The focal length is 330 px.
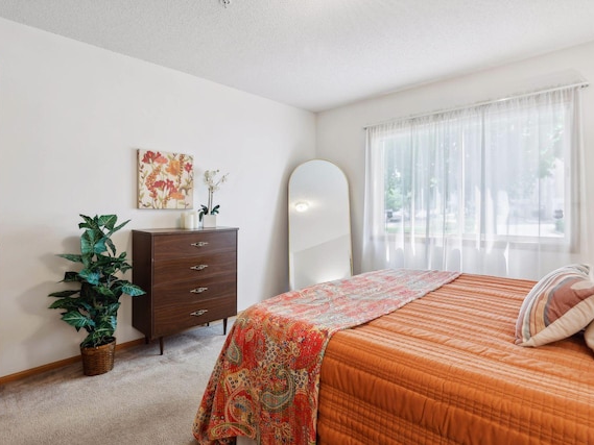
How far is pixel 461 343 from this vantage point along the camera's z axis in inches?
49.3

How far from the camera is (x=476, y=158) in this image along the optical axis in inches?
128

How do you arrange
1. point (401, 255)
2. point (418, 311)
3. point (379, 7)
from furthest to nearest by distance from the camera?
point (401, 255) > point (379, 7) > point (418, 311)

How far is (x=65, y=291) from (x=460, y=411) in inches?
104

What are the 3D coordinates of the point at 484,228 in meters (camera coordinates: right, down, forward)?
(1.78, 0.06, 3.21)

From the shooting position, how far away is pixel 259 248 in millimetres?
3987

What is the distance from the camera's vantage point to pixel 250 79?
11.3 ft

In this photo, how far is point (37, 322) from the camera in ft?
7.97

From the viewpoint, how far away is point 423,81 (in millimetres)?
3526

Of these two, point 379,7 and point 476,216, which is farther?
point 476,216

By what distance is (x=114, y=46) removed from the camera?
2.69 metres

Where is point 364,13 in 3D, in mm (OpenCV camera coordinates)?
(459, -1424, 2267)

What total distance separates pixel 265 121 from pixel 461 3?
236 centimetres

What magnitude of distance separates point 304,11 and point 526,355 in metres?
2.29

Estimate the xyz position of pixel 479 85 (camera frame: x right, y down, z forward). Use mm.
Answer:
(1774, -1329, 3278)

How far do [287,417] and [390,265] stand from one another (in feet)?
9.27

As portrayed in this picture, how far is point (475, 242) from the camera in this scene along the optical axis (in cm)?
330

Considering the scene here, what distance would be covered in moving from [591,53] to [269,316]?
10.8ft

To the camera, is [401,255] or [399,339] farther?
[401,255]

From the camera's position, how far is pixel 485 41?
8.75 feet

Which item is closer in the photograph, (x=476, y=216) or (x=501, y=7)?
(x=501, y=7)

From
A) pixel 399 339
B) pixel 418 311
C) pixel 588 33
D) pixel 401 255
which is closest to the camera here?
pixel 399 339

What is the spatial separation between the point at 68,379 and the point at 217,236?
153 centimetres
